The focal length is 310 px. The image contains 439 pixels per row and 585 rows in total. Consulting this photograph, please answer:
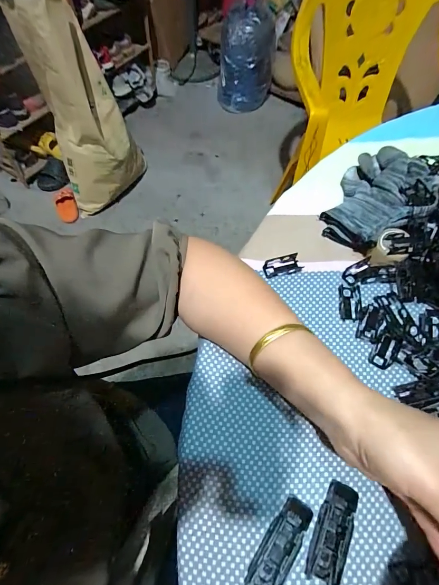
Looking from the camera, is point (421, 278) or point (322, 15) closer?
point (421, 278)

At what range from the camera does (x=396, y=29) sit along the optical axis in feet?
3.939

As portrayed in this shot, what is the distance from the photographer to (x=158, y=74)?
2.412 m

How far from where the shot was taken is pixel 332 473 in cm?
23.8

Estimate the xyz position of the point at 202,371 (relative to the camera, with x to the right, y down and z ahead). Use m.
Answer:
(-0.017, 0.079, 0.287)

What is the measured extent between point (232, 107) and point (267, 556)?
94.63 inches

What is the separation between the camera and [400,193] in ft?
1.236

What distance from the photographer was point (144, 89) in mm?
2035

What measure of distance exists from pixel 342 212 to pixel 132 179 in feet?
5.367

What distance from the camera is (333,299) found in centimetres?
33.1

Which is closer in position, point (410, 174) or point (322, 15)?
point (410, 174)

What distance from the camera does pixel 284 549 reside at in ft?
0.680

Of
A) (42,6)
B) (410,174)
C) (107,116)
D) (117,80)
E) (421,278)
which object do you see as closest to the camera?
(421,278)

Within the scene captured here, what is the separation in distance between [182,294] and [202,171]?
1.687 meters

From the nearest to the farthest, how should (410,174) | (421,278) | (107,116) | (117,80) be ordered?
(421,278) → (410,174) → (107,116) → (117,80)

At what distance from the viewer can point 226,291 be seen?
0.875 feet

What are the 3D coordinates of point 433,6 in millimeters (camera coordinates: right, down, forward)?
(683, -904, 1168)

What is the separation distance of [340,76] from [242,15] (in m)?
0.909

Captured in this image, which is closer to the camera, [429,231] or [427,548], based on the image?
[427,548]

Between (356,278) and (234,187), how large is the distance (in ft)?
5.238

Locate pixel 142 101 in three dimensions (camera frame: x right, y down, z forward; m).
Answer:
(-0.500, -1.161, 2.116)

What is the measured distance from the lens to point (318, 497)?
229 mm

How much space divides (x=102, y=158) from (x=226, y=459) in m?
1.428
